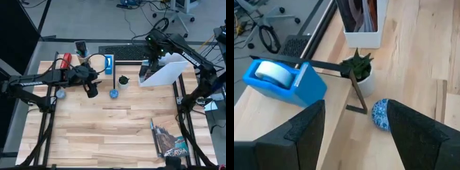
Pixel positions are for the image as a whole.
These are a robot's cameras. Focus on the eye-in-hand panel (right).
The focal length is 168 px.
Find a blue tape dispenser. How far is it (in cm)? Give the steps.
Pixel: (281, 79)
Opposite edges: (248, 69), (325, 90)
Apparent size = sqrt((325 - 248)^2 + (90 - 69)^2) = 80 px
Actual size ≈ 12.3 cm
Depth = focal length * actual size / apparent size = 168 * 12.3 / 80 = 25.8 cm
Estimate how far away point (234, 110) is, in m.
0.289
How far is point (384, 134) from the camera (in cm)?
34.7
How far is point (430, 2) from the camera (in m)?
0.498
